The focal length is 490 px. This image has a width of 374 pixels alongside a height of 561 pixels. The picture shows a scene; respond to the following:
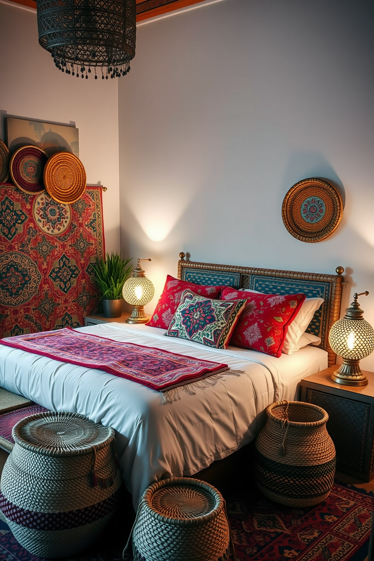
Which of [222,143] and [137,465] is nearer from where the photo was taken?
[137,465]

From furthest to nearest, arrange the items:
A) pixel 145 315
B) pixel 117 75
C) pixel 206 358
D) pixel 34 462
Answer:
pixel 145 315 → pixel 206 358 → pixel 117 75 → pixel 34 462

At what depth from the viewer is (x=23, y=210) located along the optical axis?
421cm

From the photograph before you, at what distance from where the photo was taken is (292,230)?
3.68m

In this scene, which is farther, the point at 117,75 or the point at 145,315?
the point at 145,315

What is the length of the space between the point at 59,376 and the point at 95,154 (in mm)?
2666

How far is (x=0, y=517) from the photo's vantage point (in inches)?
97.1

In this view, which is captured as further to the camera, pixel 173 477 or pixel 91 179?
pixel 91 179

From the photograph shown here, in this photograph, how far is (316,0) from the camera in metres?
3.40

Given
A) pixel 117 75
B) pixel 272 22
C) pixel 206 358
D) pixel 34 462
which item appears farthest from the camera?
pixel 272 22

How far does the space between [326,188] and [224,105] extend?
1202mm

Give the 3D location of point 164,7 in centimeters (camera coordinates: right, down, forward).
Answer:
(-19, -234, 418)

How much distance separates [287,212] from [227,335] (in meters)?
1.07

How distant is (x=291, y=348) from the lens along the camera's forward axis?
3.32m

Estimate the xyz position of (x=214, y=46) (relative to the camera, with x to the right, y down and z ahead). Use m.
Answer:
(0.23, -1.94, 4.04)

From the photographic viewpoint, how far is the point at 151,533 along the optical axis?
1978 mm

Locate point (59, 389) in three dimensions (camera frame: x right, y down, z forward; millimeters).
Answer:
(-714, 609, 2725)

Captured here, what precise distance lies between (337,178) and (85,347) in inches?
82.3

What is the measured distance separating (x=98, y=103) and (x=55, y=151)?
2.37 feet

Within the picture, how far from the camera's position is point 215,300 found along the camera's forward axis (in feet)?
11.6

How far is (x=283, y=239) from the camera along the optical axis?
3.78 m

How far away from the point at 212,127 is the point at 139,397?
2.61 m

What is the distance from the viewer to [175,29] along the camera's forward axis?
4.30m
